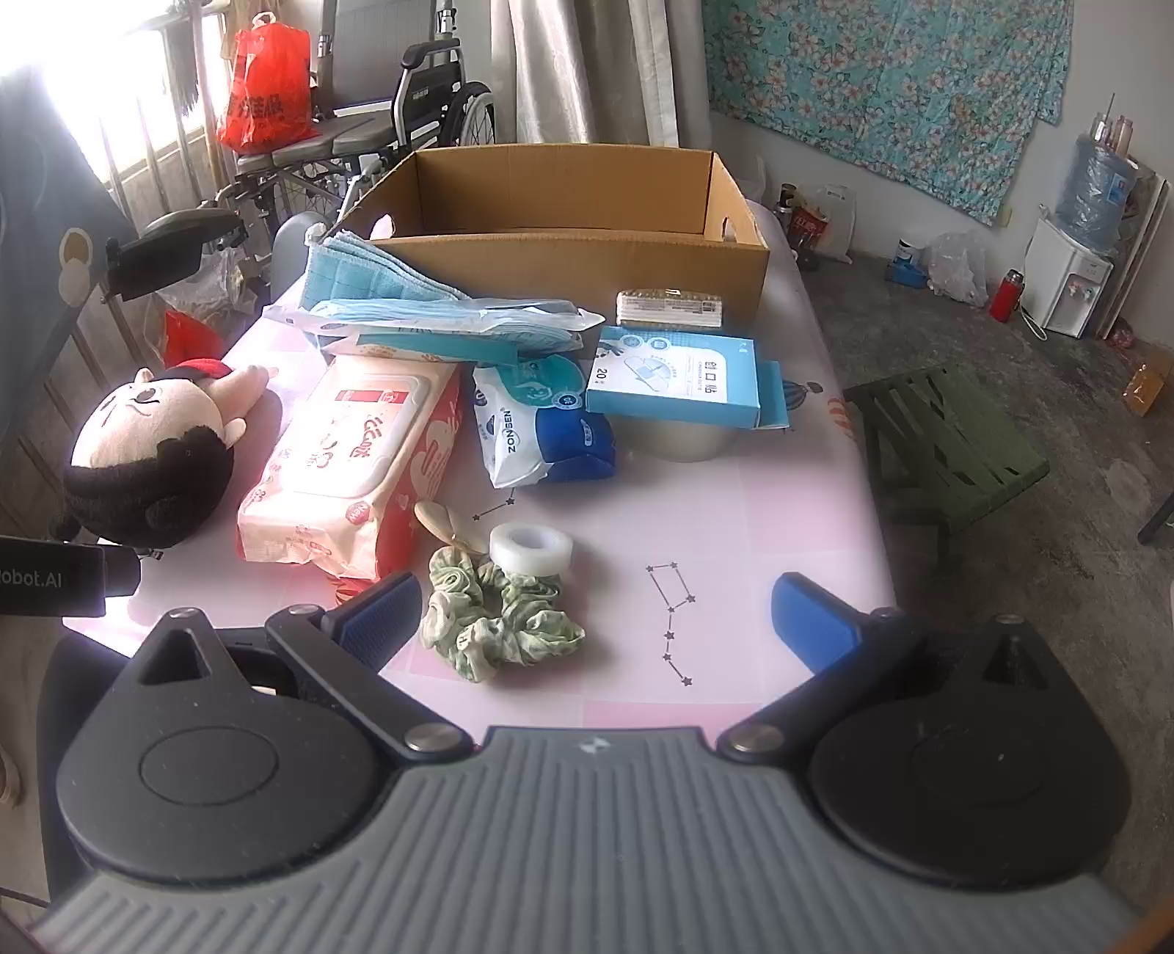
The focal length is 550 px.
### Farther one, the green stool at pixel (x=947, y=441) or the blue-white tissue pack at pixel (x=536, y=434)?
green stool

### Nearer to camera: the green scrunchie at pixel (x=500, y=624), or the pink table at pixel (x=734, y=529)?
green scrunchie

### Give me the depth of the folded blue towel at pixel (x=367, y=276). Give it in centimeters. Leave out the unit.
40.1

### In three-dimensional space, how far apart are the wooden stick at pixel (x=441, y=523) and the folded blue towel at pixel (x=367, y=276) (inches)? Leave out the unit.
8.7

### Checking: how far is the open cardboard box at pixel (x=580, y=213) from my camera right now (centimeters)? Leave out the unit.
65.8

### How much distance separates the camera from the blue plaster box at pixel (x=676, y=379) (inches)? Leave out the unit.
14.1

